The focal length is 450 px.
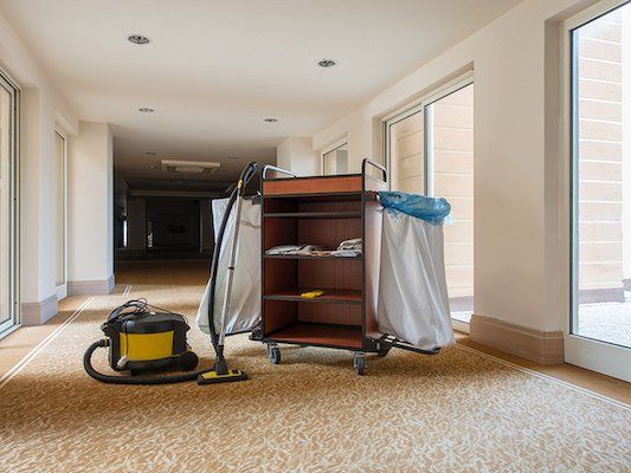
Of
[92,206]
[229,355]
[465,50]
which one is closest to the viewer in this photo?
[229,355]

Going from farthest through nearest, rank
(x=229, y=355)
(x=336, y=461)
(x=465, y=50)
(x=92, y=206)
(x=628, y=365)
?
(x=92, y=206), (x=465, y=50), (x=229, y=355), (x=628, y=365), (x=336, y=461)

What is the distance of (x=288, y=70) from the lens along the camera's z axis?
446 centimetres

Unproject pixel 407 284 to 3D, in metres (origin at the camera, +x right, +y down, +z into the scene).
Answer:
(0.58, 0.30, 2.84)

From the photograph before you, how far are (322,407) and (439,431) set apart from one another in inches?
22.0

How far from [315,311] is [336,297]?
597mm

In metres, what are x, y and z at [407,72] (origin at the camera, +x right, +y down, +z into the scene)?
(0.93, -1.65, 4.56)

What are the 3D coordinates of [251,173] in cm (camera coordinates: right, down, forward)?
(-40, -40, 282)

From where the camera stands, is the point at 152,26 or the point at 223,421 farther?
the point at 152,26

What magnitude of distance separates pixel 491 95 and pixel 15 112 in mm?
4171

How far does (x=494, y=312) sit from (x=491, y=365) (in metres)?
0.63

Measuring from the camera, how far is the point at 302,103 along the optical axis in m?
5.63

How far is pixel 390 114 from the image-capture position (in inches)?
209

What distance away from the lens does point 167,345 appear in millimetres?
2675

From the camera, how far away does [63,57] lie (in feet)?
13.3

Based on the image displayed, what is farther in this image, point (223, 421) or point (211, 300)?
point (211, 300)

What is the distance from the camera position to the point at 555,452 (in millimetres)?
1748

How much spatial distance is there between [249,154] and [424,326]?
7022mm

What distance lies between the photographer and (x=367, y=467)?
1.62 m

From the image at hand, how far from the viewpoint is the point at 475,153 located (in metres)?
3.65

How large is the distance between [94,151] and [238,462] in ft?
19.7

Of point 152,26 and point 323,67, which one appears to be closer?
point 152,26

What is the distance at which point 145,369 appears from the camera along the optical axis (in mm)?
2616
